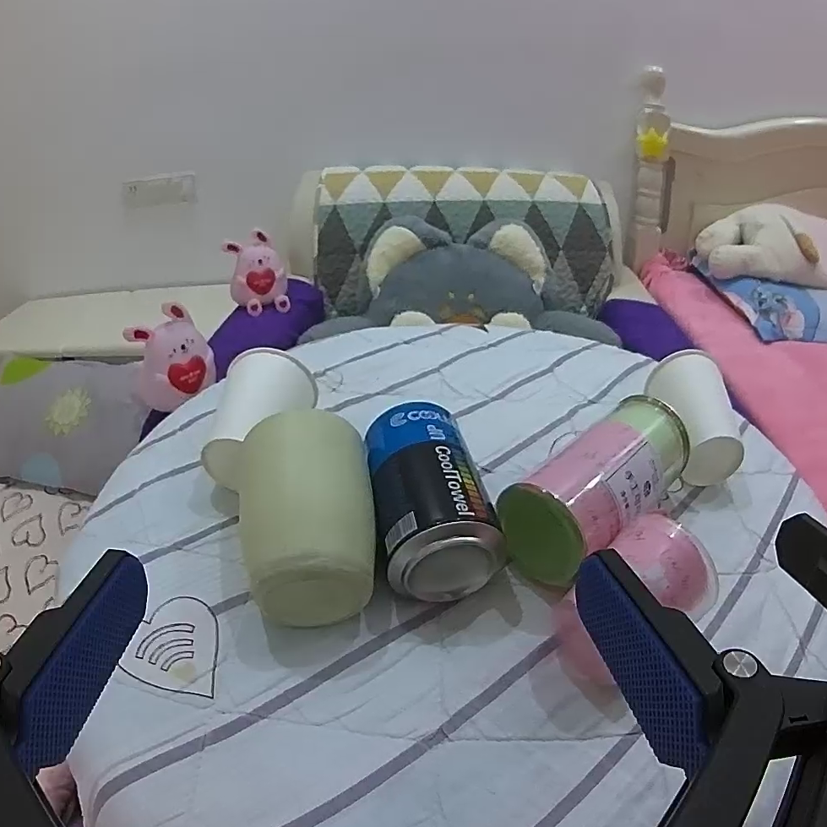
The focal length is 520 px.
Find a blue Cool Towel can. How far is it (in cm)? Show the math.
Position in the image: (436, 500)
Opposite edges: (376, 513), (485, 490)
Size in the image = √((485 - 376)² + (513 - 490)²) = 111 px
Real size ≈ 5.7 cm
Distance = focal length · real size / size in the image = 520 · 5.7 / 111 = 26.7 cm
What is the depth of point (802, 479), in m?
0.299
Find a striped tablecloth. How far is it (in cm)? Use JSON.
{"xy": [386, 743], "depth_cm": 19.5}
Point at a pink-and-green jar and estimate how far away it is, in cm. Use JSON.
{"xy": [590, 493], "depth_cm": 24.4}
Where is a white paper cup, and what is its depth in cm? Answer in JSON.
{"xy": [261, 399], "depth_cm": 33.7}
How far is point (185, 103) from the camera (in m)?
1.127
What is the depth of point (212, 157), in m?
1.204
